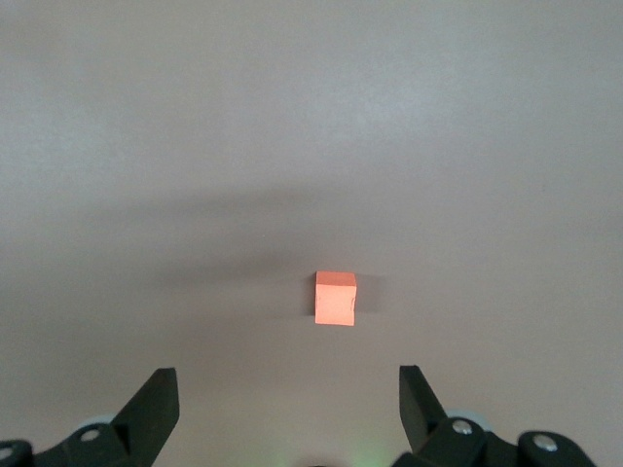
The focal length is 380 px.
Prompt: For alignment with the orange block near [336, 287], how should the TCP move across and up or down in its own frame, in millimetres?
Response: 47 millimetres right; 63 millimetres down

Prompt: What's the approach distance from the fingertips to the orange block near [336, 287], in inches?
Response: 15.2 inches

